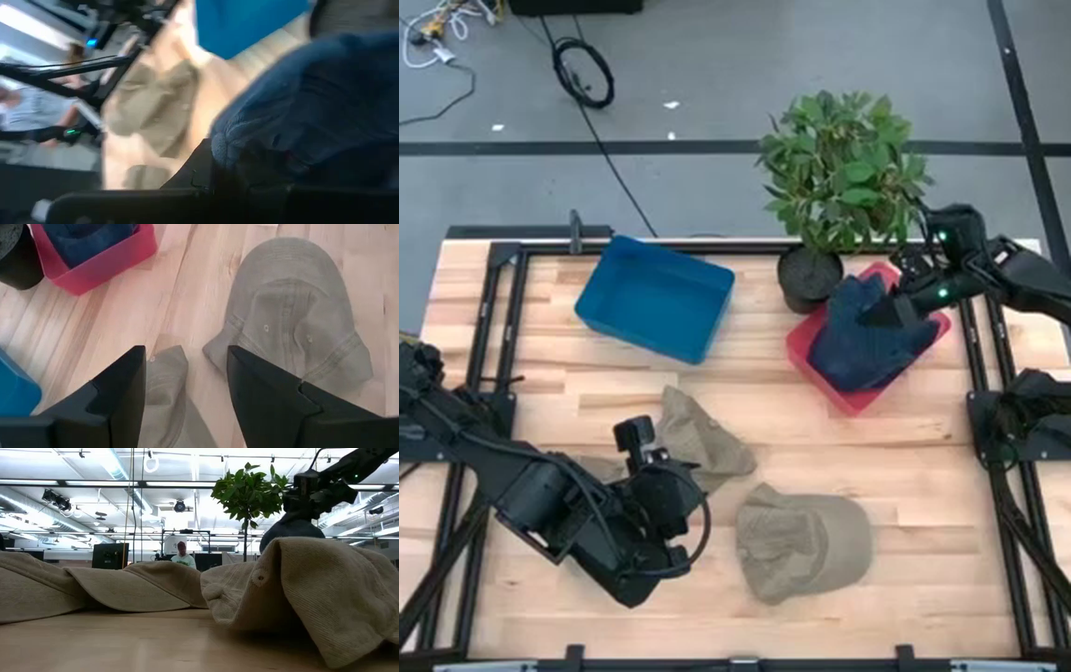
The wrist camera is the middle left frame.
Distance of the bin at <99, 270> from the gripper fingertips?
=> 0.385 m
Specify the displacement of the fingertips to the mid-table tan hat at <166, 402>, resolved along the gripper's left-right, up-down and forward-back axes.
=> Left: 0.005 m, down: 0.148 m, forward: 0.169 m
